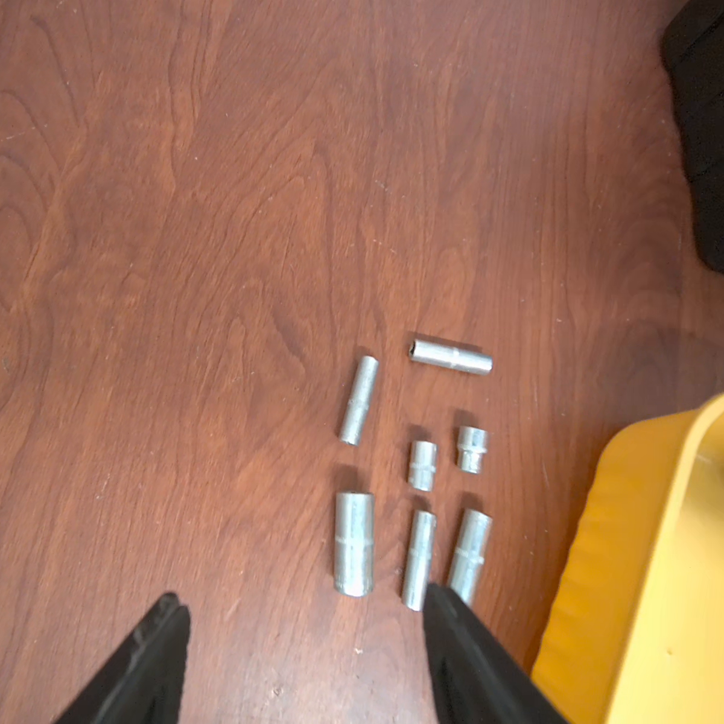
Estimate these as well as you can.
If y increases upward from the bottom of the image, is the y of the grey metal socket seen at column 369, row 365 minus the y of the long silver socket seen at column 353, row 504 negative or positive? Answer: positive
If the gripper visits the short socket seen at column 422, row 469 and then comes home, is the homeward part of the trip rightward as seen from the wrist camera? Answer: no
